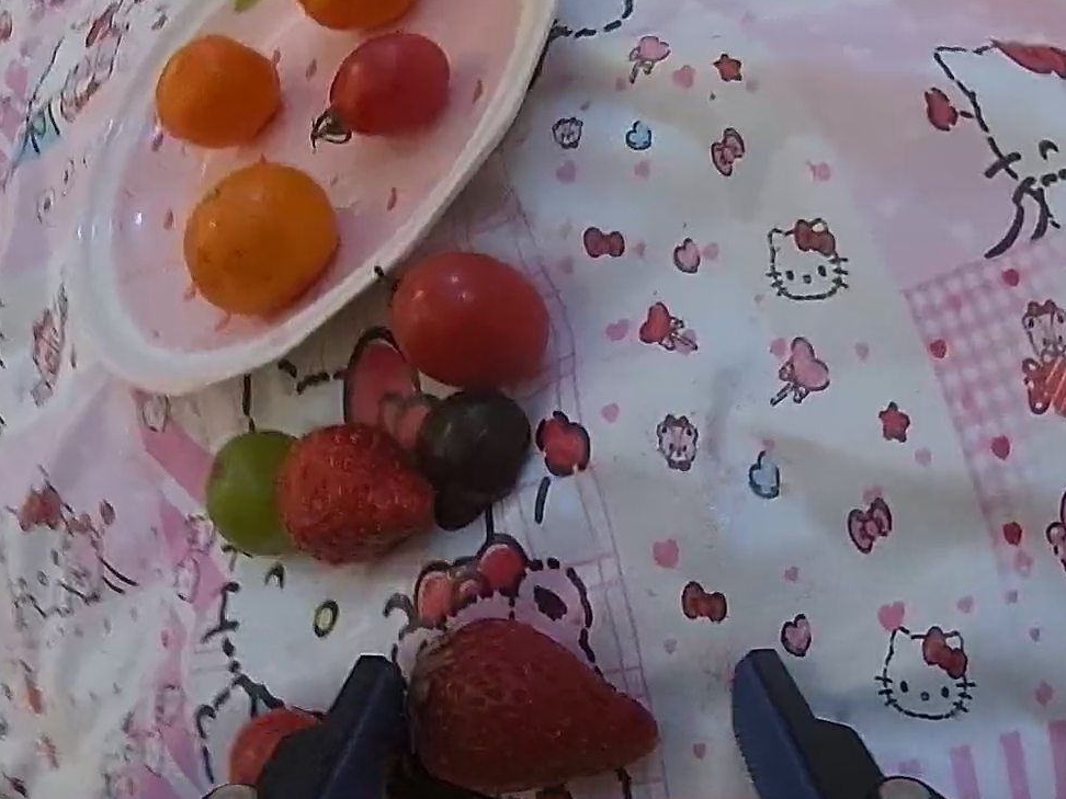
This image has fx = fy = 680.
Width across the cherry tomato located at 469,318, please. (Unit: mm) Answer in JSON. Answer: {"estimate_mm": 33}
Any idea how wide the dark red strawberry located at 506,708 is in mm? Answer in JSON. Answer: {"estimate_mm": 35}
